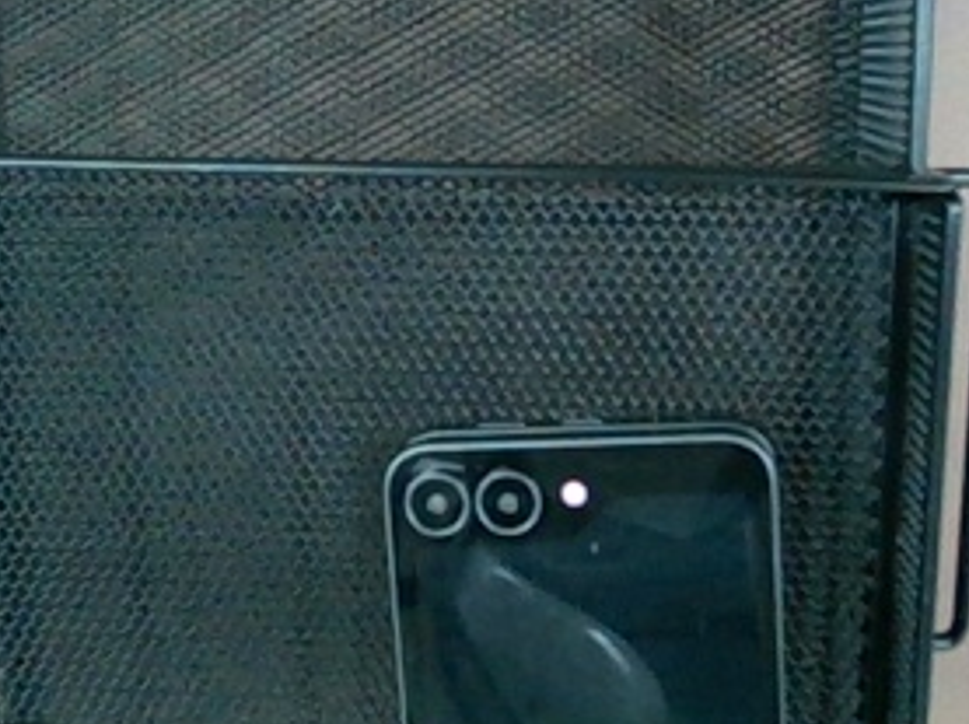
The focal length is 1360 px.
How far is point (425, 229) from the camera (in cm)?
37.8
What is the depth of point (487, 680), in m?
0.249
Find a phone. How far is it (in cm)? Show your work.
Pixel: (582, 568)
Edge pixels: (397, 640), (781, 640)
Size in the image = 781 - 397 = 384 px
Actual size ~ 7.0 cm
Depth = focal length * actual size / size in the image = 1360 * 7.0 / 384 = 24.8 cm
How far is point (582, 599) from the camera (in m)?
0.246
